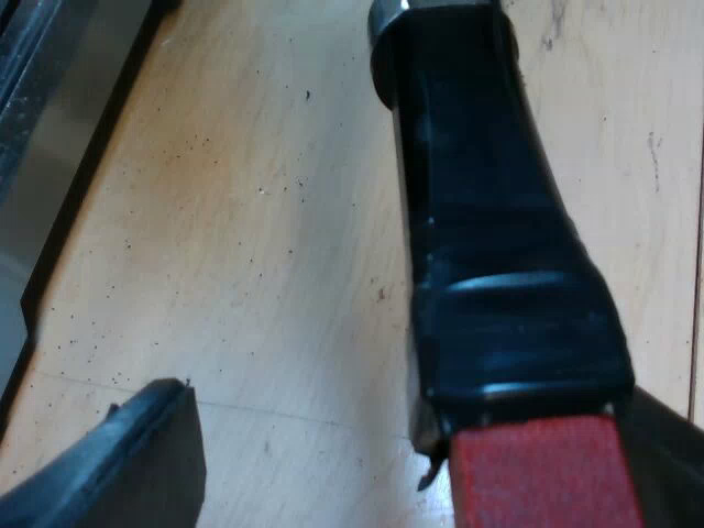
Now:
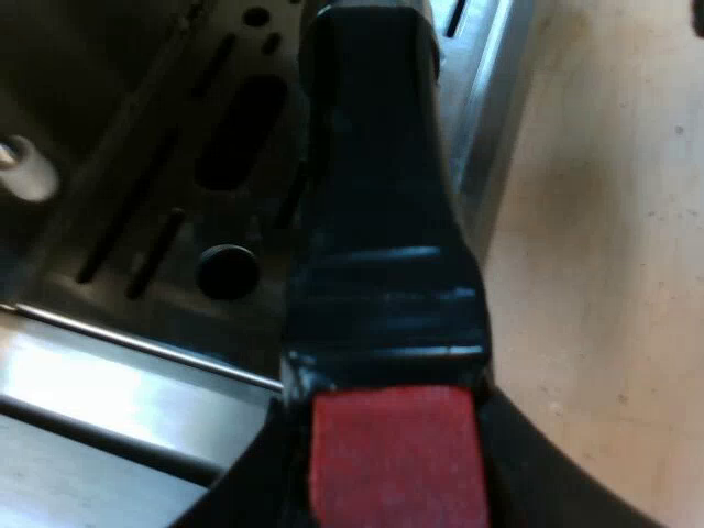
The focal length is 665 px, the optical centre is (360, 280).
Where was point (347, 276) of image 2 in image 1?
moved
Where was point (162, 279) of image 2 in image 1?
out of view
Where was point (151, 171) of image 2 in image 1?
out of view
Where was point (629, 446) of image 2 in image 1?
hidden
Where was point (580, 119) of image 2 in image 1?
[207, 87]
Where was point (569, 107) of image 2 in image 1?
[198, 74]
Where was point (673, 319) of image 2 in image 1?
[252, 294]
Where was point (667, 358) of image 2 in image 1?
[237, 334]
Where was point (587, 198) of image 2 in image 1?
[197, 175]
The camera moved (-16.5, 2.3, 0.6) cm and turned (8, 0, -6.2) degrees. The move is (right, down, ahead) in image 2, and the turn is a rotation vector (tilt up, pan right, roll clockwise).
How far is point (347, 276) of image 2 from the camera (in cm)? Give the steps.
Match in image 1: it moved, so can't triangulate
Depth by eye ≈ 8.9 cm
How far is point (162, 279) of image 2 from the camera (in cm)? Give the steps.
Match in image 1: out of view, so can't triangulate
Depth by eye ≈ 19.7 cm
